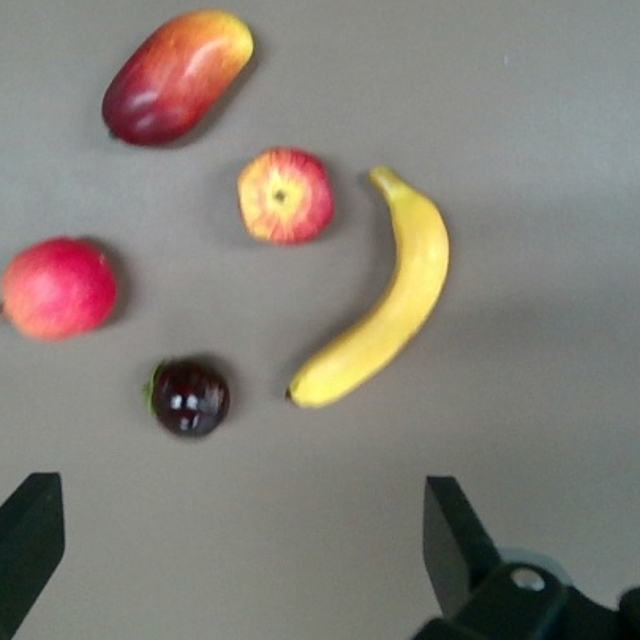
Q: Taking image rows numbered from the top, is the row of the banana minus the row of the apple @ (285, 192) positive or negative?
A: positive
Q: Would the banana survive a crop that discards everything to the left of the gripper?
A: yes
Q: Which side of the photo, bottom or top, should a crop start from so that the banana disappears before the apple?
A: bottom
